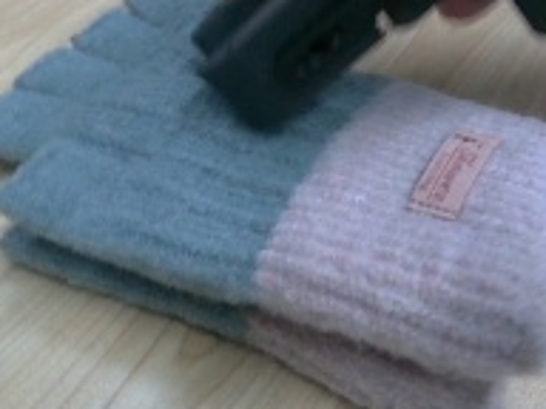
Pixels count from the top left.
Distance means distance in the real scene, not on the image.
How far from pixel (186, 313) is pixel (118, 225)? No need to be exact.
around 26 mm
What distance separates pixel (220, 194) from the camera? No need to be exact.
around 141 mm
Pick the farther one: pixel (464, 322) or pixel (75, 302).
pixel (75, 302)
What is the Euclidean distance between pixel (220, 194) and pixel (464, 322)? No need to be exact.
around 57 mm
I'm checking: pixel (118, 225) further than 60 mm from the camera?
yes
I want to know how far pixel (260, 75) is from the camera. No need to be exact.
around 143 mm
